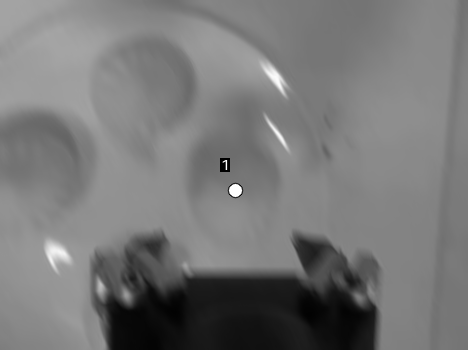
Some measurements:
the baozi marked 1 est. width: 8.3 cm
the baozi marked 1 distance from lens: 30.6 cm
